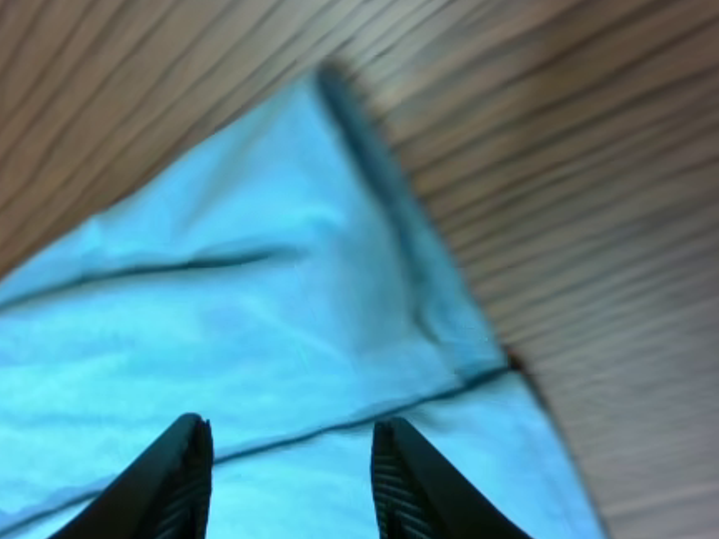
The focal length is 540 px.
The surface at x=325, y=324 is 0 cm above the work surface.
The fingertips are 9 cm off the work surface.
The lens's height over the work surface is 16 cm.
